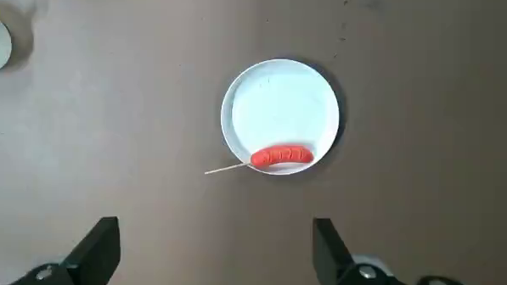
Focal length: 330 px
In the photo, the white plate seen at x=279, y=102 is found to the right of the gripper.
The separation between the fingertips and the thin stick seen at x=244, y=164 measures 0.38 m.
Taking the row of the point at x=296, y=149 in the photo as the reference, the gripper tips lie below it.
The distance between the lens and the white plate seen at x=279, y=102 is 0.53 m.
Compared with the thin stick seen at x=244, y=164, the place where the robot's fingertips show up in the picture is lower.
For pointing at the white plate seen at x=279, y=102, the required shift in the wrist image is up.
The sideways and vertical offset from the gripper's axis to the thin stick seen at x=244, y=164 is 0.02 m right and 0.08 m down.
